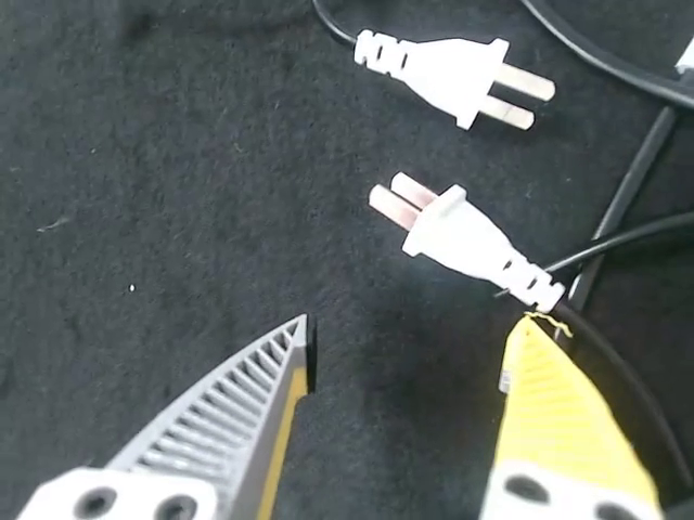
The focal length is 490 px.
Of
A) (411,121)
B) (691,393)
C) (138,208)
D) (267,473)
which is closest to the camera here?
(267,473)

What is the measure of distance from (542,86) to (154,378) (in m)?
0.149

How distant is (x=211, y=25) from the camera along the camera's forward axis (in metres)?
0.184

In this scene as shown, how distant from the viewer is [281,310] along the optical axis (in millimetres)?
157

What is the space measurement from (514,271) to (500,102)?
0.164ft

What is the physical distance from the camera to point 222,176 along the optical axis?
172 millimetres

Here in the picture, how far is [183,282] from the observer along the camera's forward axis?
0.559 feet

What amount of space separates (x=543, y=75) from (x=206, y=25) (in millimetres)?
121

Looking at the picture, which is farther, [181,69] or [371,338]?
[181,69]

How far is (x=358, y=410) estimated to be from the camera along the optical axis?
144mm

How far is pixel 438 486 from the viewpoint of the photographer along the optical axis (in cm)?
13.4

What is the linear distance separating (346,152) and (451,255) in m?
0.053

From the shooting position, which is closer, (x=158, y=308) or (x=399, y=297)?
(x=399, y=297)

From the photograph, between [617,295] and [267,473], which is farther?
[617,295]

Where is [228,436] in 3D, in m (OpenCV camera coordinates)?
(-0.018, 0.031, 0.085)

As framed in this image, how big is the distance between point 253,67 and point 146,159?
5.2 cm

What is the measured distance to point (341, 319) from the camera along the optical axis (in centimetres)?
15.0

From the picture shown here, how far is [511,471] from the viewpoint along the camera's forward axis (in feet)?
0.231

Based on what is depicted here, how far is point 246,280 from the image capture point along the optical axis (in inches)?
6.40

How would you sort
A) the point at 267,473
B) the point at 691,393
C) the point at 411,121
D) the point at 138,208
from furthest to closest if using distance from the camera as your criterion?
the point at 138,208, the point at 411,121, the point at 691,393, the point at 267,473

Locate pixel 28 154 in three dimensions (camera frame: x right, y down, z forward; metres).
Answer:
(-0.126, -0.041, 0.203)

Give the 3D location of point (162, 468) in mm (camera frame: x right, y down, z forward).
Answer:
(-27, 34, 79)

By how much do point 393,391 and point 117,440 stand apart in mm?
98
